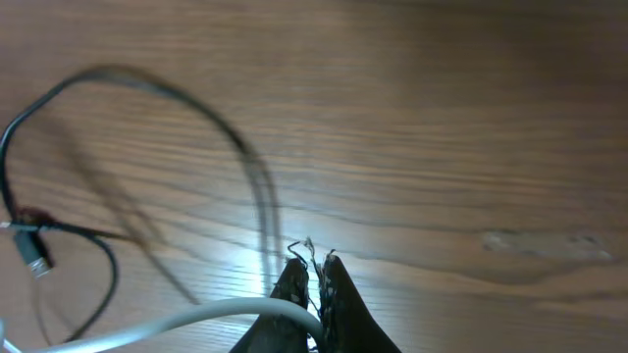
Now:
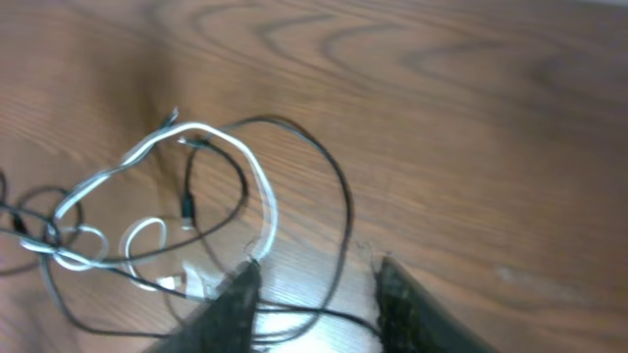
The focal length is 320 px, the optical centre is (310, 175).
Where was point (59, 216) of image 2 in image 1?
out of view
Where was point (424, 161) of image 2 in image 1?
[356, 99]
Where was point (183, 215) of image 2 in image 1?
[29, 256]
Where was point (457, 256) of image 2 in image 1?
[428, 231]
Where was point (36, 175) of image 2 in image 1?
out of view
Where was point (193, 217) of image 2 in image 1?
[44, 255]
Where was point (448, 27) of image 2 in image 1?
out of view
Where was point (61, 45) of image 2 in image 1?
out of view
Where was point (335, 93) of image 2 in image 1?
[190, 12]
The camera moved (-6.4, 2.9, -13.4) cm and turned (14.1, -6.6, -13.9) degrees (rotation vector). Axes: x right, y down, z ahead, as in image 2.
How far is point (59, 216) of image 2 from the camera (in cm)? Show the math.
Match in image 1: out of view, so can't triangulate
Depth ≈ 47.1 cm
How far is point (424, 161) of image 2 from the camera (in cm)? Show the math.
Match in image 1: (356, 99)
Lens distortion: small
Without the rotation = (356, 99) rotated by (-14.1, 6.6, 13.9) degrees = (400, 195)
Shift in y = 195 − 161 = 34 px
Pixels from centre = 195 − 175 = 20 px
Depth = (focal length × move down − pixels from centre × move ahead) ÷ shift = (320 × 2.9 − 20 × (-13.4)) ÷ 34 = (928 − (-268)) ÷ 34 = 1196 ÷ 34 = 35.2 cm
